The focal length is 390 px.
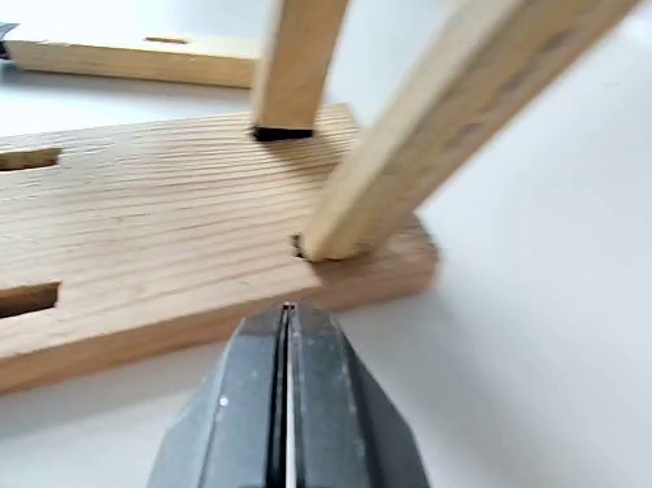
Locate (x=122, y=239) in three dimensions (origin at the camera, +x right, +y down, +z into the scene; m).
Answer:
(-0.089, -0.002, 0.170)

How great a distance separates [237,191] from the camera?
0.205 metres

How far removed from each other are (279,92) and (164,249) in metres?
0.109

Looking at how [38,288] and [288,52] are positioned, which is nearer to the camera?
[38,288]

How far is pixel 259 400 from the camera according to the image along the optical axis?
6.0 cm

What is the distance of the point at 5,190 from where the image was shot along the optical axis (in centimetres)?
17.6

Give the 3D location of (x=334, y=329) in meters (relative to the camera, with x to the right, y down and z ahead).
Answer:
(0.002, 0.017, 0.078)

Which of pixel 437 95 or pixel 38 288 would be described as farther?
pixel 38 288

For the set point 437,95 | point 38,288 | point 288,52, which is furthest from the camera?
point 288,52

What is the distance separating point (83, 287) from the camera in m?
0.150

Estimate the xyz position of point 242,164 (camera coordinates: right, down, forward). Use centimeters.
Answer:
(-4.6, -4.3, 22.1)

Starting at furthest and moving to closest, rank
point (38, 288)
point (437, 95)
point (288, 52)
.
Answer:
point (288, 52) → point (38, 288) → point (437, 95)

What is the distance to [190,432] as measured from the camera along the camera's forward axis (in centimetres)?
5.6

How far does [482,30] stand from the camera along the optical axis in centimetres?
10.4

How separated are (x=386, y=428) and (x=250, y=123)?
8.69 inches

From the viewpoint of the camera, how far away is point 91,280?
153mm

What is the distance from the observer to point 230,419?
0.057 m

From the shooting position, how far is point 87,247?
16.4 cm

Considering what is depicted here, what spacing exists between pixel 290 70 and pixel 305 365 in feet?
0.617

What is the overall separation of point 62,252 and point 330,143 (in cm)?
15.8

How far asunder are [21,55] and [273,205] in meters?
0.212

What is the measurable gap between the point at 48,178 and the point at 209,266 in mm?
92
